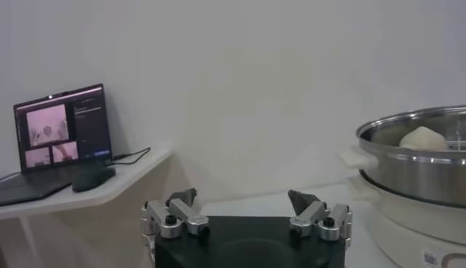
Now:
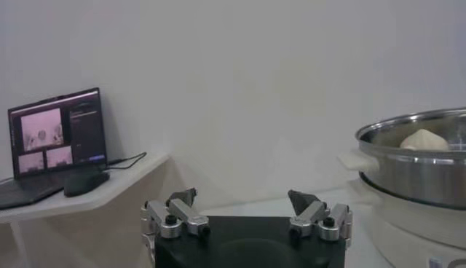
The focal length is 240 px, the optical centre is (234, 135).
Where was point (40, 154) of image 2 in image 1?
[46, 149]
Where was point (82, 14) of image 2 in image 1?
[85, 10]
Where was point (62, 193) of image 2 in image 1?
[70, 188]
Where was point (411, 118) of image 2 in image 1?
[410, 115]
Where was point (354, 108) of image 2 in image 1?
[355, 104]
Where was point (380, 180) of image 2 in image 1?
[379, 178]
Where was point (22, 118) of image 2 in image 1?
[28, 114]
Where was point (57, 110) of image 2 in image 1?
[62, 106]
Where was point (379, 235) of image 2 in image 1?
[378, 230]
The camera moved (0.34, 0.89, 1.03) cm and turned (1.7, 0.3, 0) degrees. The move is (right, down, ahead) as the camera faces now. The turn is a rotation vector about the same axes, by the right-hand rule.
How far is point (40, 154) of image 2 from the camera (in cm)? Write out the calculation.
Match in image 1: (46, 149)
Lens distortion: small
With the camera's turn undone = (46, 149) rotated by (-1.7, -0.3, 0) degrees = (44, 156)
Disparity in x = 44 - 40 = 4 px, too small to triangulate
Estimated depth ≈ 78.2 cm
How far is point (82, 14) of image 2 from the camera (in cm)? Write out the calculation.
Match in image 1: (85, 10)
Lens distortion: small
With the camera's turn undone = (85, 10) rotated by (-1.7, -0.3, 0) degrees = (85, 19)
Disparity in y = 19 - 14 = 5 px, too small to triangulate
Estimated depth ≈ 73.9 cm
